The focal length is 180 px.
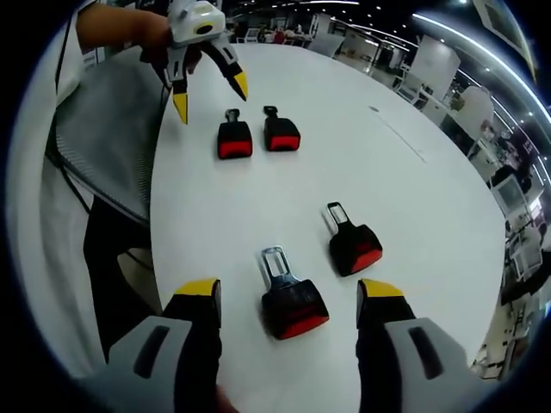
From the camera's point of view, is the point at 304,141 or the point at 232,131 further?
the point at 304,141

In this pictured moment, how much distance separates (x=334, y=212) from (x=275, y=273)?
114 millimetres

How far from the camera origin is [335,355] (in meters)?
0.134

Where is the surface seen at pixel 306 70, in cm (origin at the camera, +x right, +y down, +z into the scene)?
(11.1, -57.8, 62.0)

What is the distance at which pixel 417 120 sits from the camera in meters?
0.627

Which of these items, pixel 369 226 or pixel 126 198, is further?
pixel 369 226

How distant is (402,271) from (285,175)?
220mm

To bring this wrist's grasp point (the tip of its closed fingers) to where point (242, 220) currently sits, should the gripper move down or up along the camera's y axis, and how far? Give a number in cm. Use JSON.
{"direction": "up", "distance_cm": 4.5}

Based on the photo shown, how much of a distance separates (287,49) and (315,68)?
1.833 feet

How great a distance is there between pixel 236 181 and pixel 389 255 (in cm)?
23.4

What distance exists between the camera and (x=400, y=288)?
187 mm

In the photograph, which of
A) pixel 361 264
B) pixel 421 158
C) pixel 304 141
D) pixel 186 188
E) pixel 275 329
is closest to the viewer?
pixel 275 329

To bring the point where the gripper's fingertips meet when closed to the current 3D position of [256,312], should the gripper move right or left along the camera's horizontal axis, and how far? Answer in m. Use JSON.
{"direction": "left", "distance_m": 0.028}

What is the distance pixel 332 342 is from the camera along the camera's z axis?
14.4 centimetres

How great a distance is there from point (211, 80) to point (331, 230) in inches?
23.36

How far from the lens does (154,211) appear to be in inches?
7.52

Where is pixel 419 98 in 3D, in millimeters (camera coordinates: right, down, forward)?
(2291, -1782, 1959)

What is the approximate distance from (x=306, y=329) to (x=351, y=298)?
2.83 inches

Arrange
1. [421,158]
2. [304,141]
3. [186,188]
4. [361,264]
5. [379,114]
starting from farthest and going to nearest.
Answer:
[379,114], [421,158], [304,141], [186,188], [361,264]

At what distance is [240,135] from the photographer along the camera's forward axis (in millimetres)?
245

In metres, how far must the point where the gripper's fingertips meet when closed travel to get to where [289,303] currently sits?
0.021

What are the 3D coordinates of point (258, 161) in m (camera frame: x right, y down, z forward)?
(-0.034, -0.068, 0.270)

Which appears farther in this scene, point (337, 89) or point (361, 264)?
point (337, 89)

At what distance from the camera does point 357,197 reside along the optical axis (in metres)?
0.264

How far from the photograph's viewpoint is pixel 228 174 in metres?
0.246

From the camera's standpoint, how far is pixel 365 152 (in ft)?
1.149

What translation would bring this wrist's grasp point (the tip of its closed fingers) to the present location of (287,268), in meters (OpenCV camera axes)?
(0.003, 0.001, 0.054)
